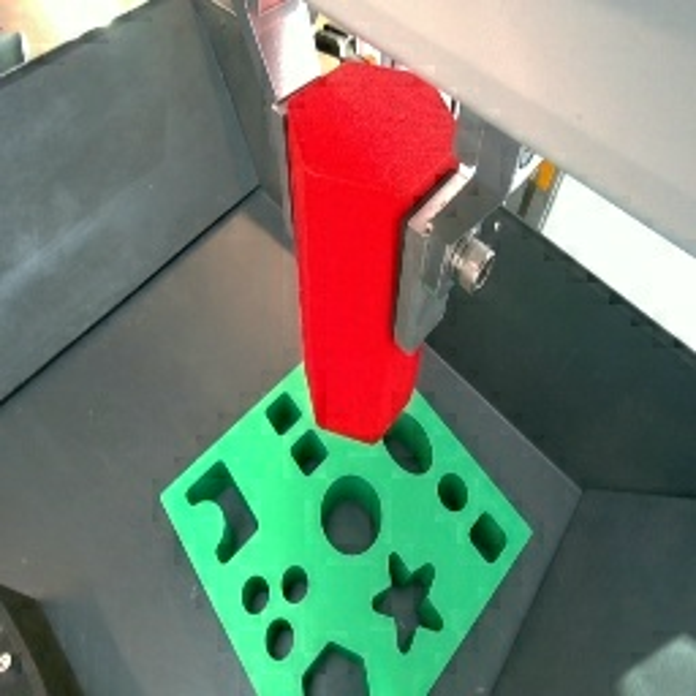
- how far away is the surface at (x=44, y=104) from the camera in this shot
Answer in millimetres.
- About 468 millimetres from the camera.
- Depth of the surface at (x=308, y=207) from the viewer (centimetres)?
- Its depth is about 12.1 centimetres.
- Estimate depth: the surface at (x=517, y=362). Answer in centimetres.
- That's 42.3 centimetres.
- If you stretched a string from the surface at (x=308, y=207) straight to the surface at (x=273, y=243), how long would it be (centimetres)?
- They're about 45.4 centimetres apart.
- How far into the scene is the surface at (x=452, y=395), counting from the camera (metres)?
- That's 0.471 metres.
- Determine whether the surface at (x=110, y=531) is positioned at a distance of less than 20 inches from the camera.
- yes
